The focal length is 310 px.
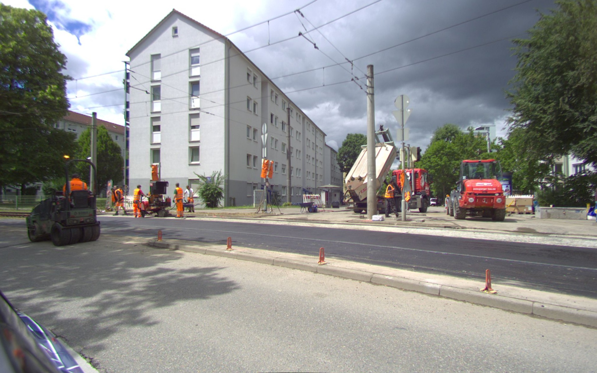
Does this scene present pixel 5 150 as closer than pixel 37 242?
No

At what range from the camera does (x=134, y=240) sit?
31.1 ft

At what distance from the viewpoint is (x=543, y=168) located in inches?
1344

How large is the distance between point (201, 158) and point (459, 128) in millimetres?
55261

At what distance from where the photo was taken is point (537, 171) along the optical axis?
3487 centimetres

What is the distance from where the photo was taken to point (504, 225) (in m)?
11.4

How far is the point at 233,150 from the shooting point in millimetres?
27190

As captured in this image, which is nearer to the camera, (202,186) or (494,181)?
(494,181)

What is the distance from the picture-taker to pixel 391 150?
18823 mm

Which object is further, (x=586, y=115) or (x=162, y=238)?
(x=586, y=115)

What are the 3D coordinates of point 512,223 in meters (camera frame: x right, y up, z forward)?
(8.45, -1.45, 12.00)

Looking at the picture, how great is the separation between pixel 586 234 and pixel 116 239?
14.1m

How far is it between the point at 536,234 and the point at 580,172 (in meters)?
39.4

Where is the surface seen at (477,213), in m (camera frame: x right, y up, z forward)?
(9.83, -1.45, 16.59)

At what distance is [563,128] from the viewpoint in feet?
90.8

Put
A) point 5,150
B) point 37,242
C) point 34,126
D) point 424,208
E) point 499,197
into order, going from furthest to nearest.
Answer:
point 34,126, point 5,150, point 424,208, point 499,197, point 37,242

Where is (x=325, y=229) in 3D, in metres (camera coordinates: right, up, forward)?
(1.16, -1.55, 11.21)

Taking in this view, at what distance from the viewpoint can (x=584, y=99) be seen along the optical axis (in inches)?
1100

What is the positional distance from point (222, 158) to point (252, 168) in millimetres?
5472

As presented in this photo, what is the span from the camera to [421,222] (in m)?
12.0

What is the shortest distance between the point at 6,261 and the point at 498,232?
12928 mm

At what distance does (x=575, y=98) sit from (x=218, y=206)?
31301 millimetres

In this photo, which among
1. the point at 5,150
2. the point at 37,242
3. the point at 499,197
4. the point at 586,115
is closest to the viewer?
the point at 37,242
